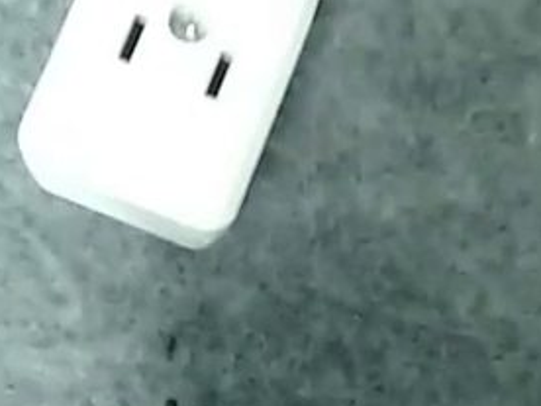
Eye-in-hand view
Tell me whether the white outlet socket at column 175, row 40 is closer to the camera than the surface at column 391, row 32. Answer yes or no. -> Yes
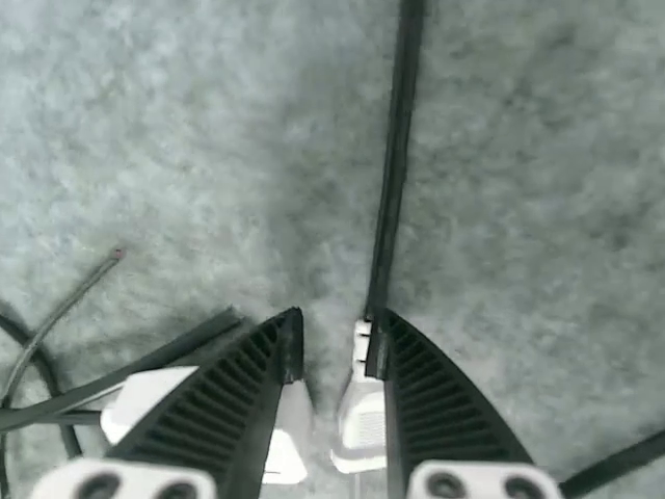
Tell me whether the surface at column 580, row 34 is closer to the camera than the surface at column 569, row 394. Answer yes or no. -> Yes
